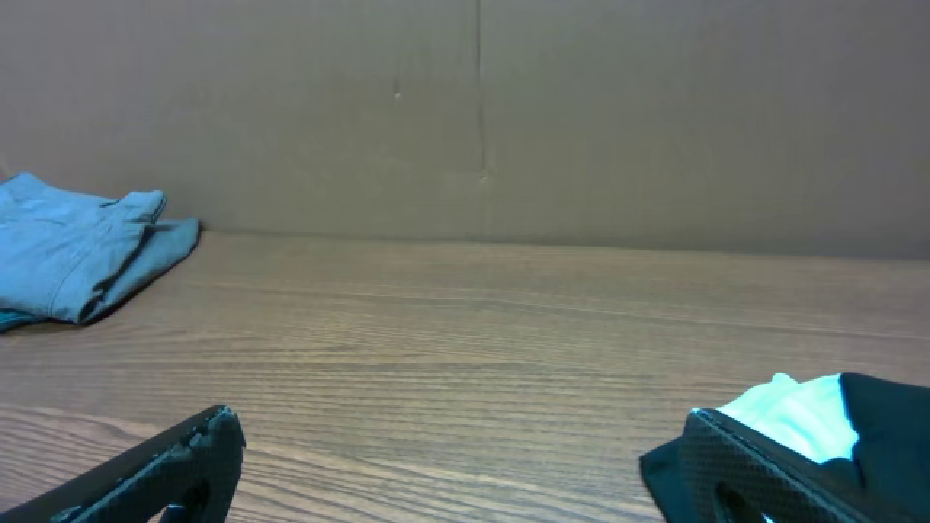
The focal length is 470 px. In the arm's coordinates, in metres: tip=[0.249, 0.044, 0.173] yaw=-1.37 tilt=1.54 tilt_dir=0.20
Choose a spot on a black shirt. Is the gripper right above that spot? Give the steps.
Black shirt: pixel (890, 423)
Where the gripper would land: below the picture
Offset right in the picture ≈ 0.267 m
Offset up in the picture ≈ 0.157 m
Picture right, in the arm's axes = (cos(yaw), sin(yaw)) = (cos(-1.37), sin(-1.37)) = (0.199, -0.980)
Picture up, in the arm's axes = (-sin(yaw), cos(yaw)) = (0.980, 0.199)
Move = offset right * picture right + offset up * picture up = 0.267 * (0.199, -0.980) + 0.157 * (0.980, 0.199) = (0.207, -0.230) m
New position = tip + move = (0.249, 0.044) + (0.207, -0.230) = (0.456, -0.186) m
Length of the move = sqrt(0.207^2 + (-0.230)^2) = 0.309 m
Lined up (within 0.02 m)? 0.309 >= 0.02, so no
